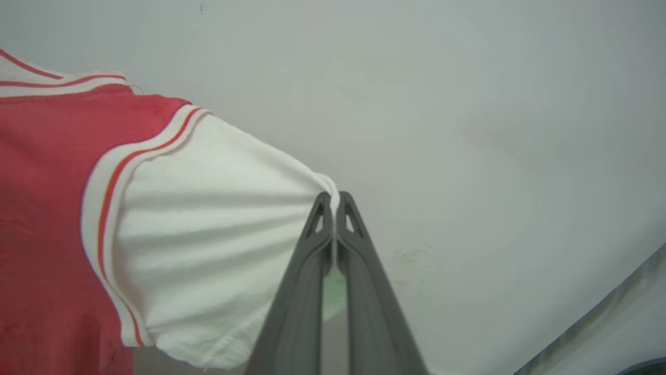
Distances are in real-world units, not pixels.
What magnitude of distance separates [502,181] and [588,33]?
30.6 centimetres

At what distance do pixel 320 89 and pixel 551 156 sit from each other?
52.8 cm

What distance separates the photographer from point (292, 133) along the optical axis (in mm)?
570

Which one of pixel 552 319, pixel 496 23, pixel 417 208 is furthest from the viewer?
pixel 552 319

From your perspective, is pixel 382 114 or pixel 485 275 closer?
pixel 382 114

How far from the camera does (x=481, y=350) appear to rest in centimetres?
78.1

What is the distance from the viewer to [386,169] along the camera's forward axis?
583 millimetres

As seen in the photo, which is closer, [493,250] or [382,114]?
[382,114]

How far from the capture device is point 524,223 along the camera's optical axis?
60.6 cm

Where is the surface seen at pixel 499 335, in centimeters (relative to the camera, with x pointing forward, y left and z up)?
(75.2, -51.6, -46.3)

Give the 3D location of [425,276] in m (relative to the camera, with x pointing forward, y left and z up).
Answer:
(0.686, -0.258, -0.251)

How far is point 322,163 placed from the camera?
0.590 meters

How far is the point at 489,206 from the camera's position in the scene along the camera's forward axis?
23.49 inches

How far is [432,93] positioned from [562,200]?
1.339 feet

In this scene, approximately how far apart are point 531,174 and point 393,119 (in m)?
0.342

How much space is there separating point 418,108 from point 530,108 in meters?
0.230

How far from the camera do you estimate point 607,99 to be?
1.567 ft

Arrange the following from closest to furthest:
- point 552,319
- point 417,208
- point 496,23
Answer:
point 496,23 → point 417,208 → point 552,319

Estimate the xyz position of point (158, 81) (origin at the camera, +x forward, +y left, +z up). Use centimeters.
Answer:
(55.2, 38.5, 22.9)

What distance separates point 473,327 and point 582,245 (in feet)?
1.227

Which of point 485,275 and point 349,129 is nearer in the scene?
point 349,129

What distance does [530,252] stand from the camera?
0.633 m

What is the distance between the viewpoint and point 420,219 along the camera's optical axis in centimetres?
62.4
